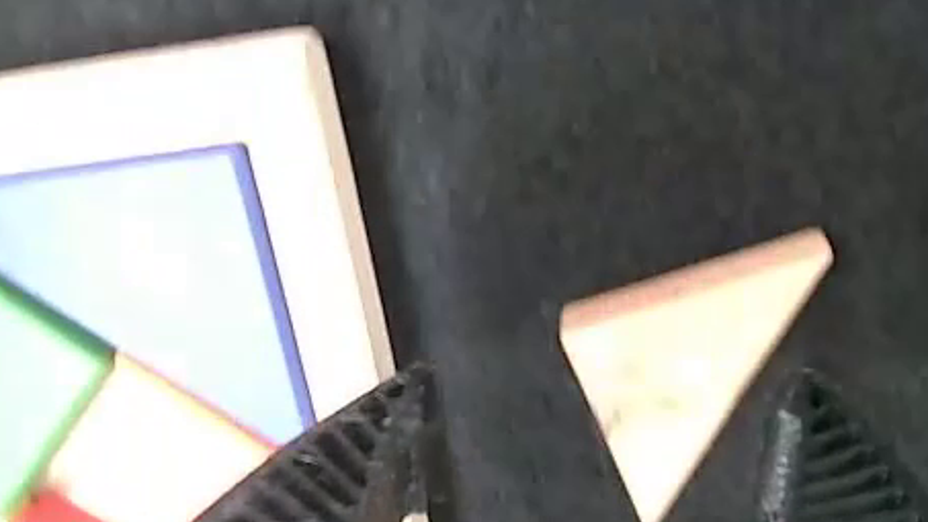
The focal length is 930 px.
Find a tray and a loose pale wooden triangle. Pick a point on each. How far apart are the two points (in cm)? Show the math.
Tray: pixel (334, 144), depth ≈ 11.3 cm
Loose pale wooden triangle: pixel (689, 355), depth ≈ 12.2 cm
Gap in the image plane ≈ 5.2 cm
Depth gap = 12.2 − 11.3 = 0.9 cm
Total distance = √(gap in the image plane² + depth gap²) = √(5.2² + 0.9²) = 5.3 cm
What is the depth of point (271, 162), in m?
0.113
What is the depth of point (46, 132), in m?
0.114
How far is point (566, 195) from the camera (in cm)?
11.9
